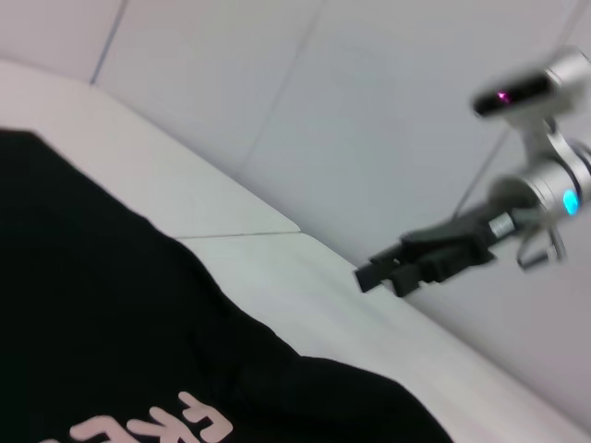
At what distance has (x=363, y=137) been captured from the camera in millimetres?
883

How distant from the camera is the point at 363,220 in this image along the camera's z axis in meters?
0.891

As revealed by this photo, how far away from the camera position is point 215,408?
1.296 feet

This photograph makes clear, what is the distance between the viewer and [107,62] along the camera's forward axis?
1089 millimetres

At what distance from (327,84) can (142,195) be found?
0.367m

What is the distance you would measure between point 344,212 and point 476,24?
33.3 cm

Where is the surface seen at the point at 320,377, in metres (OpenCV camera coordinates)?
(0.027, 0.129, 0.477)

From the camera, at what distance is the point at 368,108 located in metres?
0.877

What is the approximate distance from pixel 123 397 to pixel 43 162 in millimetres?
373

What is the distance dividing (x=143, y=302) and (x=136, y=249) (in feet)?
0.317

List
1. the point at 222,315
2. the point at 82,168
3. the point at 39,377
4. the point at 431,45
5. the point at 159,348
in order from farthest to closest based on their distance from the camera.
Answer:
the point at 431,45 > the point at 82,168 > the point at 222,315 > the point at 159,348 > the point at 39,377

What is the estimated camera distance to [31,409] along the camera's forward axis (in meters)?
0.312

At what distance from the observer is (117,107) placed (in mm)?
1050

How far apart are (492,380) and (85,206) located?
553 mm

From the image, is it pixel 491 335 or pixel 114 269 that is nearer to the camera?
pixel 114 269

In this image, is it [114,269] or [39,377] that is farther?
[114,269]

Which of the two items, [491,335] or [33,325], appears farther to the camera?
[491,335]

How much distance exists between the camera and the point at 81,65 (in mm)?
1064

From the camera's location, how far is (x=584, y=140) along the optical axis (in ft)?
2.489

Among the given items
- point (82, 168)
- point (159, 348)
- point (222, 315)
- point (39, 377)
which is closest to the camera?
point (39, 377)

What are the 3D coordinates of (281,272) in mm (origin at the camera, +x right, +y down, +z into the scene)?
(-10, 61, 704)

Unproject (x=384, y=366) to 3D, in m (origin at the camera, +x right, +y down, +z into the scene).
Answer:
(0.103, 0.154, 0.609)

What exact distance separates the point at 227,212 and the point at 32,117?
0.289 metres
